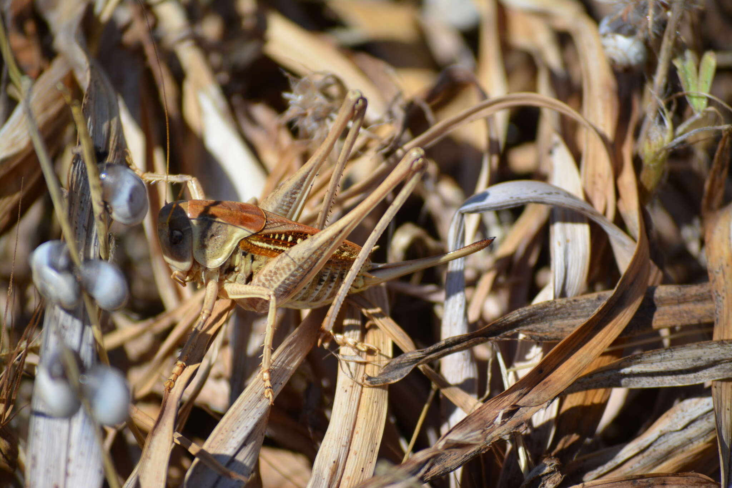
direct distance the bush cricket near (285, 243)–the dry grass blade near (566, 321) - 4.3 cm
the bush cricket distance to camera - 8.5 cm
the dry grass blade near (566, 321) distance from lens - 8.1 cm
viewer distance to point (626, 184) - 9.6 cm
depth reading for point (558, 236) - 9.2 cm
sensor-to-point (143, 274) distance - 11.6 cm
